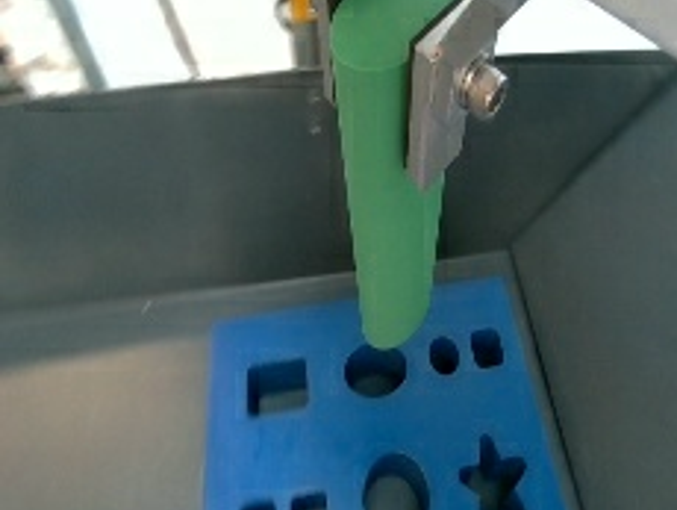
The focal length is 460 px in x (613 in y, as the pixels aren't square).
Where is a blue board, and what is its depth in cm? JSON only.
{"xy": [334, 458], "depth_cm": 30.4}
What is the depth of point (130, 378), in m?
0.373
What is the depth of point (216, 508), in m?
0.288
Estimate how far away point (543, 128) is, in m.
0.373
